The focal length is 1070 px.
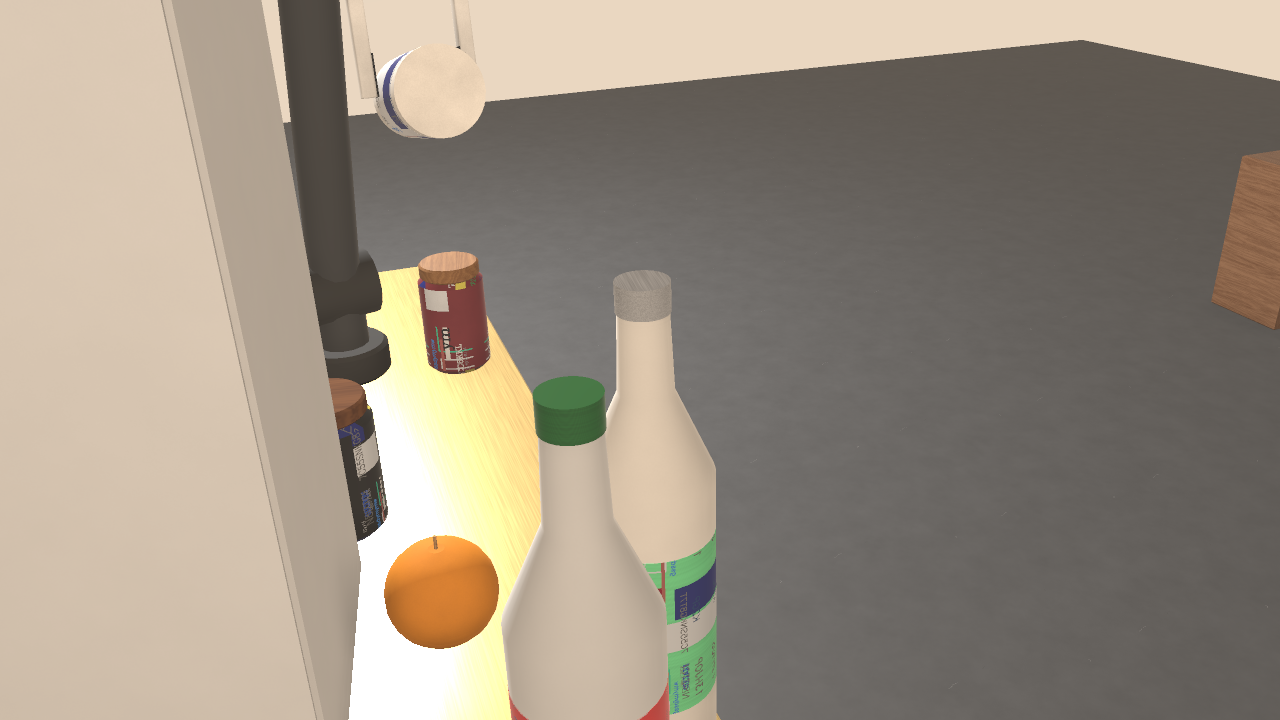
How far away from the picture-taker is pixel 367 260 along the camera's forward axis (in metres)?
1.110

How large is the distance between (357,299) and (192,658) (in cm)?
58.3

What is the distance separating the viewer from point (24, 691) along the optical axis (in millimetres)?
556

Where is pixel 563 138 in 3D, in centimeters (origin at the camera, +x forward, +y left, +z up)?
(452.8, 32.4, 93.7)

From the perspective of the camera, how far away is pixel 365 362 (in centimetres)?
112.0

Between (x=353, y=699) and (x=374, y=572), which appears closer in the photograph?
(x=353, y=699)

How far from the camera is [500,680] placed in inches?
28.39

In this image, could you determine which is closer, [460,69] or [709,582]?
[709,582]

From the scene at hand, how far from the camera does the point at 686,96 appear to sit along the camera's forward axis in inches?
204.86

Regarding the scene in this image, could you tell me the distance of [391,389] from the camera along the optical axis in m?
1.119

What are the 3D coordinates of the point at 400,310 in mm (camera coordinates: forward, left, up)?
(1312, 294, 61)

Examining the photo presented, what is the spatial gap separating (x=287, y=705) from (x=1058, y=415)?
1.972 meters

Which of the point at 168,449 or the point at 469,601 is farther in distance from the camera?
the point at 469,601

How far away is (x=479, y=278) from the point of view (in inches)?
44.25

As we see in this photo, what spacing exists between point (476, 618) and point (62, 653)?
25.7cm

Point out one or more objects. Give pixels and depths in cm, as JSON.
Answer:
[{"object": "bottle", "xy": [582, 582], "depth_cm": 45.7}]

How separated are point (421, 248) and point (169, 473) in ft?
9.410

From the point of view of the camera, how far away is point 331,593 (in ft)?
2.228
